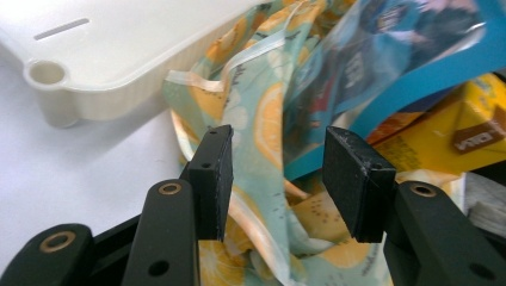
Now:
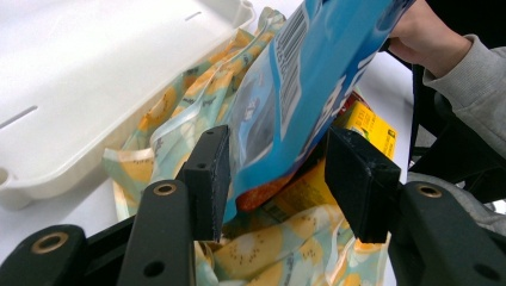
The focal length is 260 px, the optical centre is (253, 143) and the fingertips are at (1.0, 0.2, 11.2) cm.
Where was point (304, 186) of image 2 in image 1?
[398, 145]
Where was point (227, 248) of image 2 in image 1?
[308, 202]
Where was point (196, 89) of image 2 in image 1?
[271, 25]
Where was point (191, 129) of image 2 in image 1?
[279, 58]
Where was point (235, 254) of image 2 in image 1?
[319, 210]
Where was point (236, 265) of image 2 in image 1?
[319, 223]
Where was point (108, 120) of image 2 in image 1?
[163, 50]
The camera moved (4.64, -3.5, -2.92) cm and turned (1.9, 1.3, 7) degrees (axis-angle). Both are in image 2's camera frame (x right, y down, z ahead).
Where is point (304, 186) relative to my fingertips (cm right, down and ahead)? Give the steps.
Match in image 1: (398, 145)
Lens distortion: small
Without the rotation = (398, 145) rotated by (-1.9, -1.3, -7) degrees = (390, 136)
Parallax in x = 390 − 304 = 86 px
Pixels from centre = 390 − 253 = 137 px
Depth = (focal length × move right − pixels from centre × move ahead) ÷ parallax = (260 × 4.64 − 137 × (-2.92)) ÷ 86 = (1206.4 − (-400.04)) ÷ 86 = 1606.44 ÷ 86 = 18.7 cm
Right of the camera = (x − centre x) × depth ÷ focal length = (304 − 253) × 18.7 ÷ 260 = 3.7 cm
Down from the camera = (y − centre y) × depth ÷ focal length = (186 − 143) × 18.7 ÷ 260 = 3.1 cm
From the fingertips = (right, down, depth) − fingertips = (3.7, 3.1, 18.7) − (1.0, 0.2, 11.2) = (2.7, 2.9, 7.5) cm
If I closed now, would that point be between the fingertips? no
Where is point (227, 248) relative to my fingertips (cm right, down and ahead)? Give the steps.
Match in image 1: (308, 202)
Lens distortion: small
Without the rotation = (308, 202) rotated by (-1.9, -1.3, -7) degrees = (310, 204)
Parallax in x = 310 − 227 = 83 px
Pixels from centre = 310 − 253 = 57 px
Depth = (focal length × move right − pixels from centre × move ahead) ÷ parallax = (260 × 4.64 − 57 × (-2.92)) ÷ 83 = (1206.4 − (-166.44)) ÷ 83 = 1372.84 ÷ 83 = 16.5 cm
Right of the camera = (x − centre x) × depth ÷ focal length = (227 − 253) × 16.5 ÷ 260 = -1.6 cm
Down from the camera = (y − centre y) × depth ÷ focal length = (248 − 143) × 16.5 ÷ 260 = 6.7 cm
From the fingertips = (right, down, depth) − fingertips = (-1.6, 6.7, 16.5) − (1.0, 0.2, 11.2) = (-2.6, 6.5, 5.3) cm
If I closed now, would that point be between the fingertips? no
